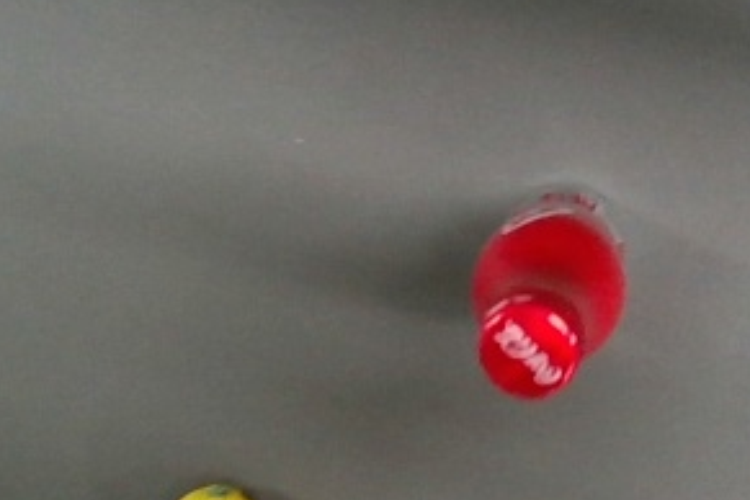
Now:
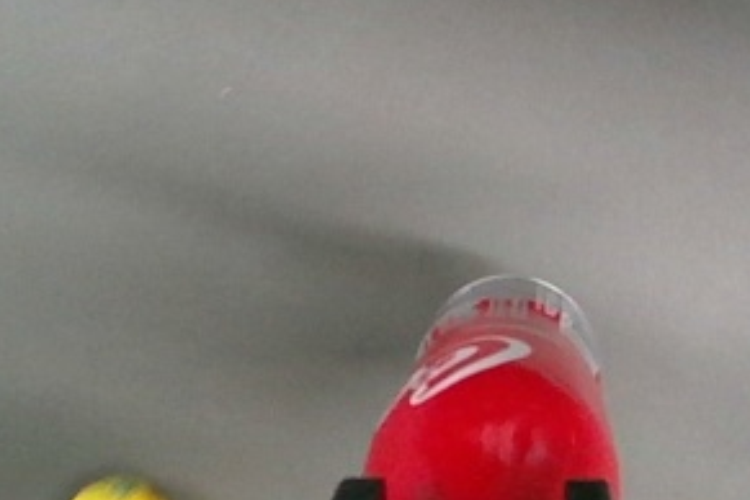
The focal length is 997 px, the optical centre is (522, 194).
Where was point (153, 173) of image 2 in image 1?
[240, 214]
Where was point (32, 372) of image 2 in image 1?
[142, 390]
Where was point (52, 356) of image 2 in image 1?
[159, 376]
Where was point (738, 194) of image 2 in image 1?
out of view
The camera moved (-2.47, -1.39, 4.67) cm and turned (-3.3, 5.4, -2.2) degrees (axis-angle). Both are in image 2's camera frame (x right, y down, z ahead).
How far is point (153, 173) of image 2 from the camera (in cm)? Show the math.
In image 1: (240, 214)
Lens distortion: small
Corrected for the turn = (240, 214) rotated by (3.3, -5.4, 2.2) degrees = (136, 143)
Parallax in y = 143 - 173 = -30 px
Pixels from centre = 143 - 194 = -51 px
Depth = (focal length * move down - pixels from centre * move ahead) / parallax = (997 * (-1.39) - (-51) * 4.67) / (-30) = (-1385.83 - (-238.17)) / (-30) = -1147.66 / (-30) = 38.3 cm
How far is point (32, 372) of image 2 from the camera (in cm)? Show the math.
In image 1: (142, 390)
Lens distortion: small
Corrected for the turn = (142, 390) rotated by (3.3, -5.4, 2.2) degrees = (28, 321)
Parallax in y = 321 - 372 = -51 px
Pixels from centre = 321 - 194 = 127 px
Depth = (focal length * move down - pixels from centre * move ahead) / parallax = (997 * (-1.39) - 127 * 4.67) / (-51) = (-1385.83 - 593.09) / (-51) = -1978.92 / (-51) = 38.8 cm
